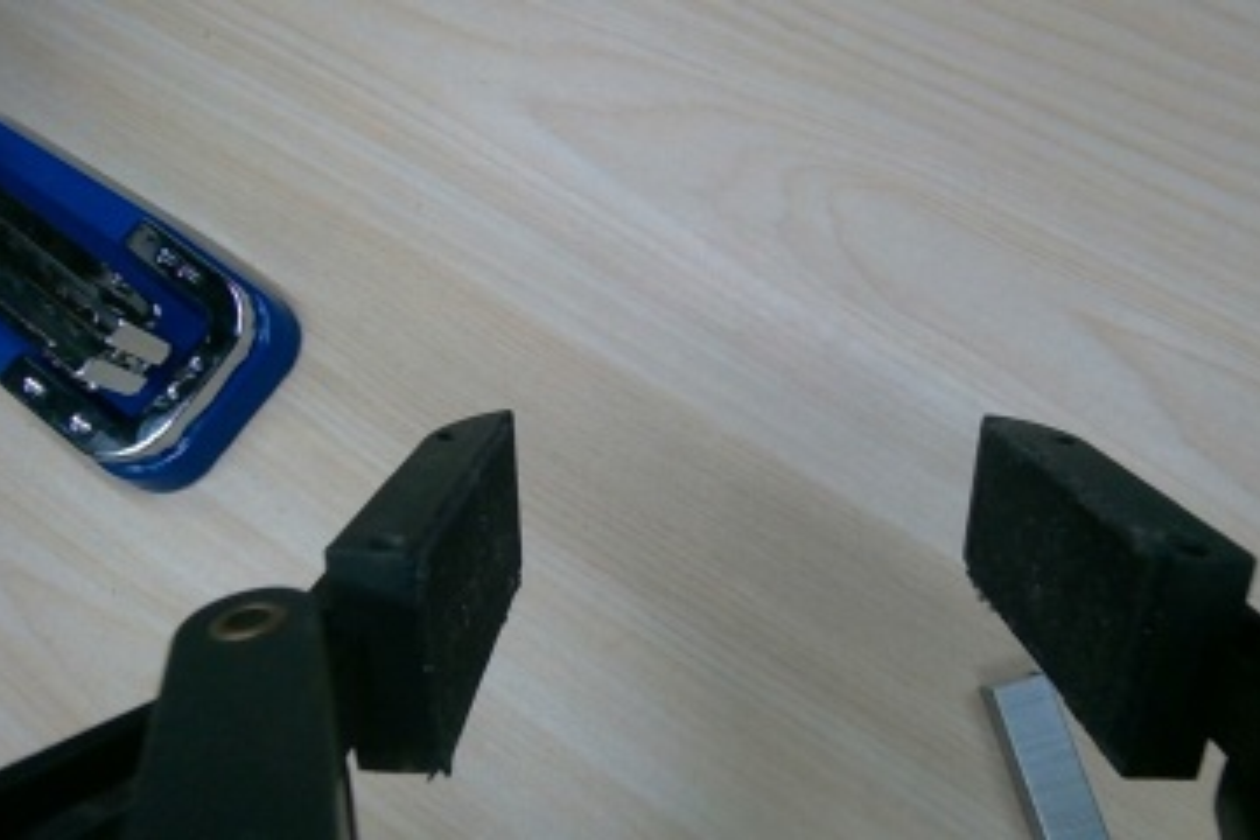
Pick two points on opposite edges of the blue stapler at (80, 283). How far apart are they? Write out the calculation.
Physical span ~ 5.6 cm
Endpoints: (7, 386), (135, 207)
Apparent span = sqrt((135 - 7)**2 + (386 - 207)**2) = 220 px
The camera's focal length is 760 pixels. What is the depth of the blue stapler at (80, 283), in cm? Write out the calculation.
Depth = focal length * physical span / apparent span = 760 * 5.6 / 220 = 19.3 cm
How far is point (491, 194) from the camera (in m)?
0.207
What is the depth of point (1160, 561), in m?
0.069
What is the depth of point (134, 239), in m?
0.199
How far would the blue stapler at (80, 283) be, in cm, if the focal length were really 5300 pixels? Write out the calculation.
Depth = focal length * physical span / apparent span = 5300 * 5.6 / 220 = 134.9 cm
